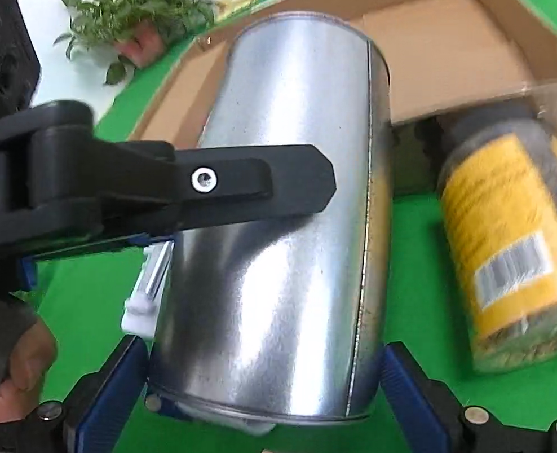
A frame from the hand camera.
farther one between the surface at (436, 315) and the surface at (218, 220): the surface at (436, 315)
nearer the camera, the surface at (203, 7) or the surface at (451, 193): the surface at (451, 193)
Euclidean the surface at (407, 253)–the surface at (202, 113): 10.6 in
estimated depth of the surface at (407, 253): 8.7 in
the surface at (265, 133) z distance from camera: 4.4 in
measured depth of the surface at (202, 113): 14.4 in
